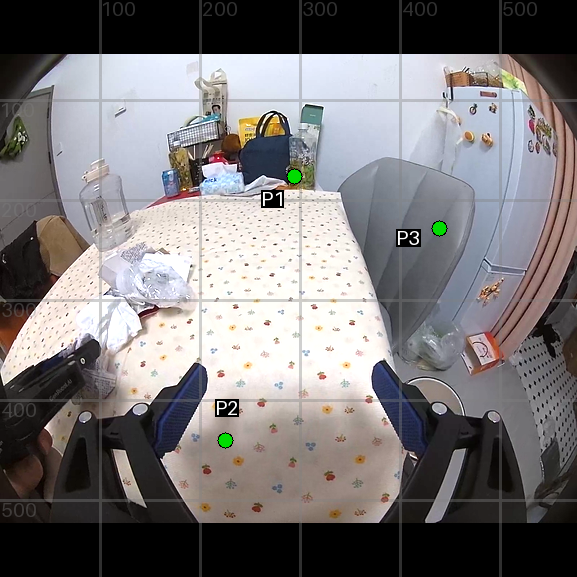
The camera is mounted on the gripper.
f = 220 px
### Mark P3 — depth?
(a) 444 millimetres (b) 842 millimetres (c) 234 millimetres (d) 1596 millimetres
a

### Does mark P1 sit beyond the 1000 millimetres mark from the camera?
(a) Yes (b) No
b

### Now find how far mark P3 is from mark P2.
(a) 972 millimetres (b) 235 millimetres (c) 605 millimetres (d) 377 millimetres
c

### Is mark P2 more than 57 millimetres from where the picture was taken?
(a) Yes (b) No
a

